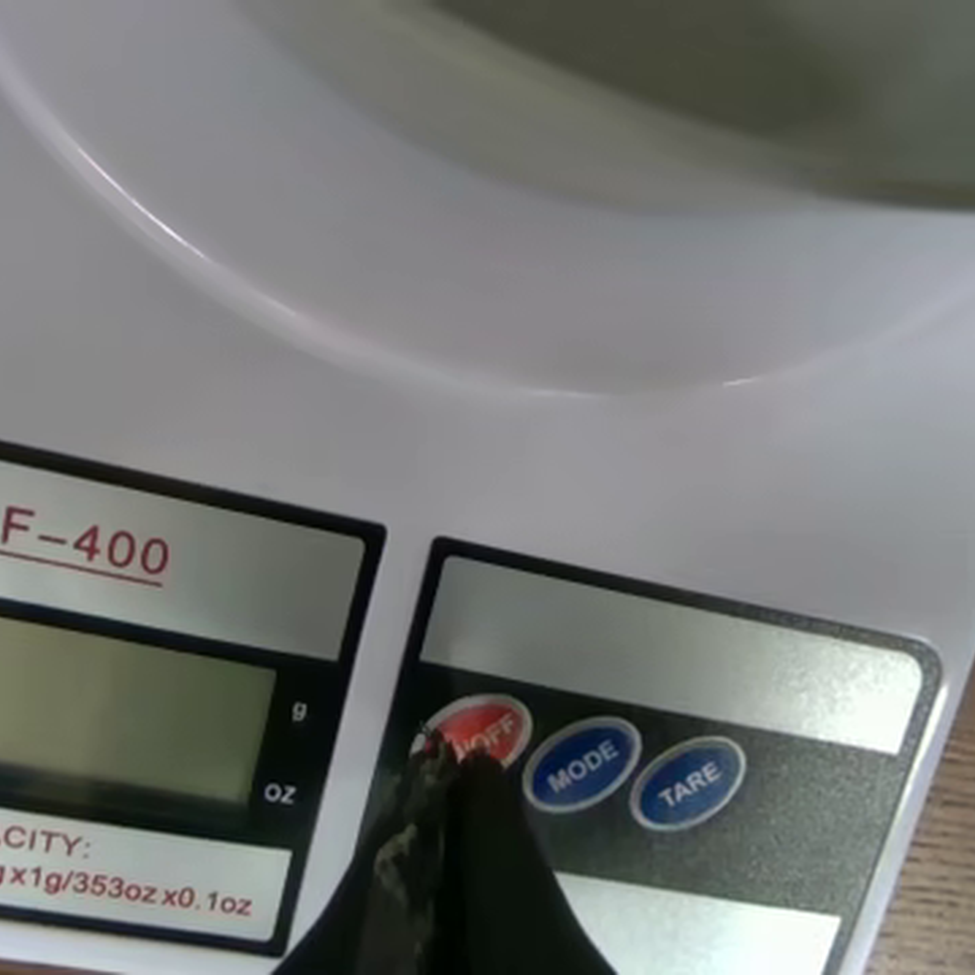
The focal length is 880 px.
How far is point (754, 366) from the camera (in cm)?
10.4
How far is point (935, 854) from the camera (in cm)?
13.9
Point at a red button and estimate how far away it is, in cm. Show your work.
Position in the image: (483, 721)
Opposite edges: (434, 718), (530, 735)
Size in the image = sqrt((530 - 434)^2 + (735 - 718)^2) = 97 px
Actual size ≈ 1.2 cm
Distance = focal length * actual size / size in the image = 880 * 1.2 / 97 = 10.9 cm
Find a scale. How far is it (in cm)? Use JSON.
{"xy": [147, 529], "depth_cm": 9.8}
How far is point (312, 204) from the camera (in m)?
0.093
